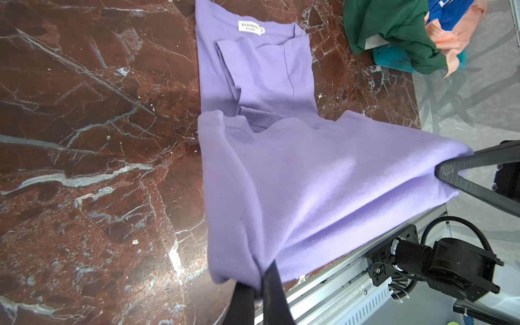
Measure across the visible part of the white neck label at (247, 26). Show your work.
Real size ≈ 4.8 cm
Opposite edges: (238, 24), (265, 30)
Apparent size = sqrt((265 - 238)^2 + (30 - 24)^2) = 28 px
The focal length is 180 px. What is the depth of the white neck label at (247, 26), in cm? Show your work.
Distance from the camera = focal length * real size / apparent size = 180 * 4.8 / 28 = 30.9 cm
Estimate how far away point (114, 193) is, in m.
0.214
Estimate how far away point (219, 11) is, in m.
0.284
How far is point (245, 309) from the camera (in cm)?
6.1
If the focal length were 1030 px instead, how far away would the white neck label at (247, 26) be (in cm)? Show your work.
Distance from the camera = focal length * real size / apparent size = 1030 * 4.8 / 28 = 176.6 cm
